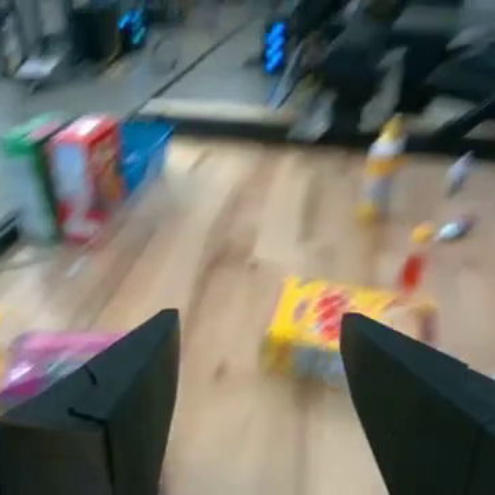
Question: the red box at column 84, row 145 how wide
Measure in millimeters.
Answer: 75 millimeters.

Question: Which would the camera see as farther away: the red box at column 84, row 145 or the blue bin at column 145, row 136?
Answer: The blue bin.

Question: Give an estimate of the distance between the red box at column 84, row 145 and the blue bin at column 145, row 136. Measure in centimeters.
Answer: 20.4 centimeters.

